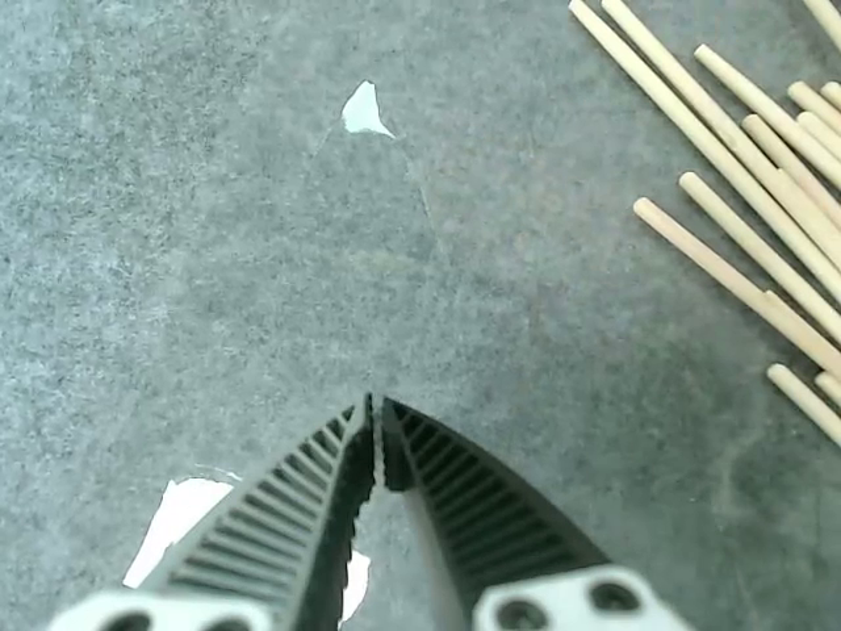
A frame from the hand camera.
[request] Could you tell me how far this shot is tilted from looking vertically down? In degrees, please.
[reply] about 12 degrees
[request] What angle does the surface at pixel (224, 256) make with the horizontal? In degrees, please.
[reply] about 0 degrees
